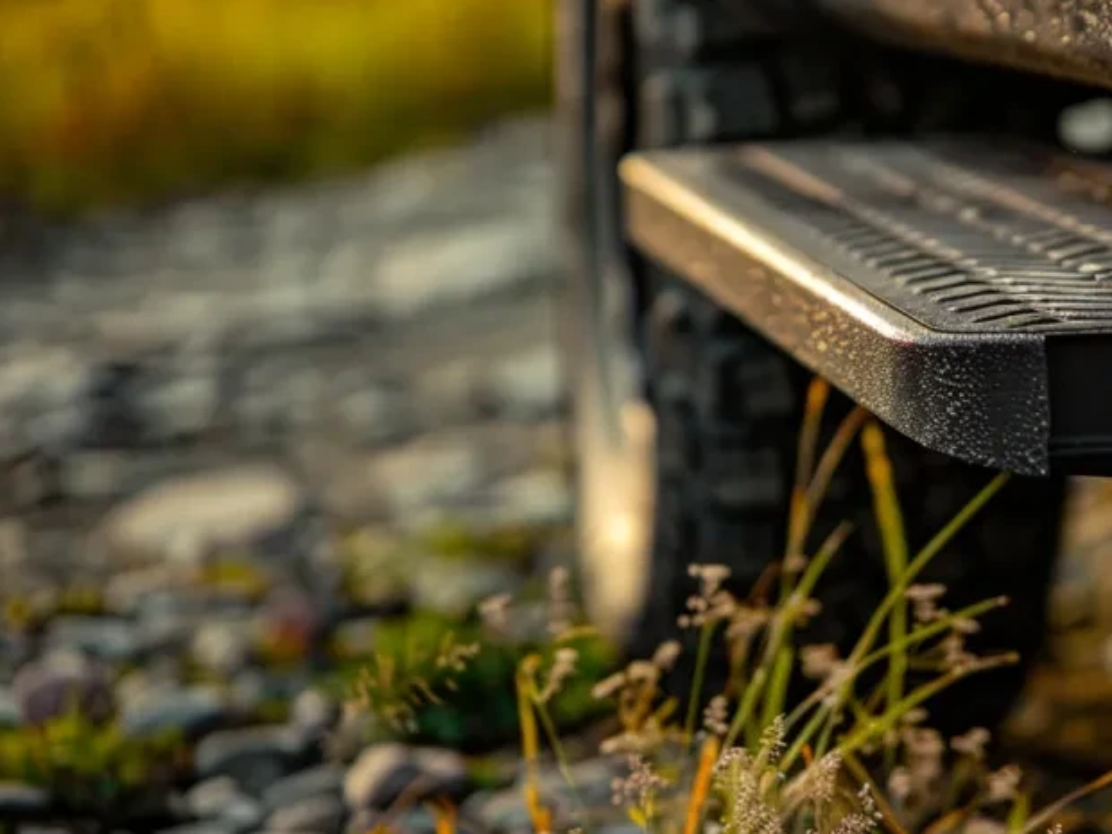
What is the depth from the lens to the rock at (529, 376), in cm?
428.1
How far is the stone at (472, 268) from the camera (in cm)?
511.3
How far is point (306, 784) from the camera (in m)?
2.51
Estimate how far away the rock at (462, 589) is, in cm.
320.3
